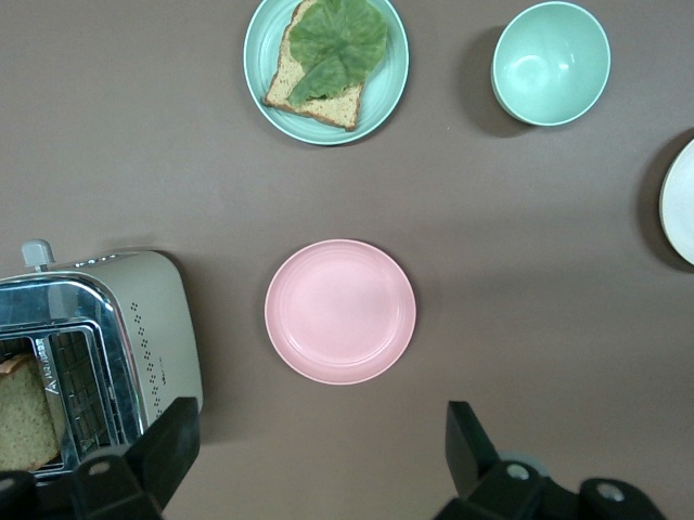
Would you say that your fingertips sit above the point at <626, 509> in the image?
yes
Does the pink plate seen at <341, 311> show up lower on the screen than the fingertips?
no
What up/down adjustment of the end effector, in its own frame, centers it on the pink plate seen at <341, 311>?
down: 4cm
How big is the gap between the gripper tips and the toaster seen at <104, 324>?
32cm
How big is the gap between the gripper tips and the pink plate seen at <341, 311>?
41cm
